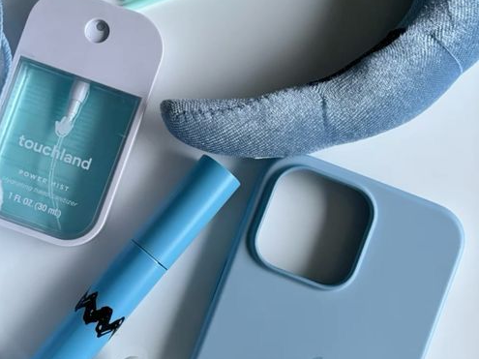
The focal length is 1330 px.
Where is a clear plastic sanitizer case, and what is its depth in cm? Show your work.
Location: (70, 115)
Endpoints: (37, 235), (101, 3)
Size in pixels = sqrt((101 - 37)^2 + (235 - 3)^2) = 241 px
Real size ≈ 9.0 cm
Distance from the camera = focal length * real size / size in pixels = 1330 * 9.0 / 241 = 49.7 cm
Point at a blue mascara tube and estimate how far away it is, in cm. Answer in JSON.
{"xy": [115, 295], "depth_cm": 48.4}
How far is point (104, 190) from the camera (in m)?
0.499
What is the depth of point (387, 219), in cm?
49.7
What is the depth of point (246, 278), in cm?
49.7
